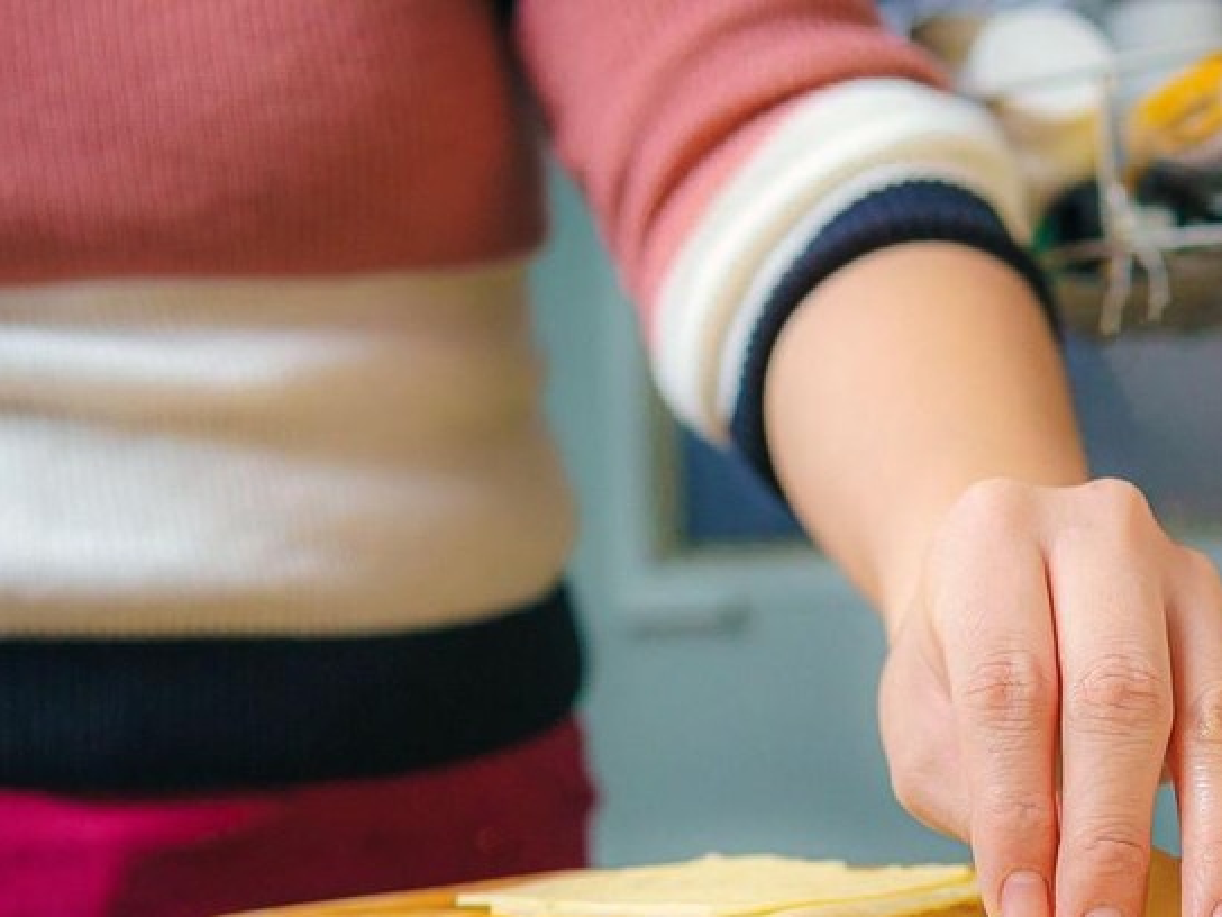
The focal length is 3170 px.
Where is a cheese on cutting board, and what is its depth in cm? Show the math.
Location: (728, 891)
Opposite edges: (459, 900), (976, 886)
Span in the image = √((976 − 459)² + (900 − 886)²) = 517 px
True span ≈ 10.2 cm
Depth = focal length × true span / span in the image = 3170 × 10.2 / 517 = 62.5 cm
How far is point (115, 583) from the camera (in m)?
0.700
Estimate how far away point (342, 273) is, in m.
0.729
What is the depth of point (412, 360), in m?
0.734
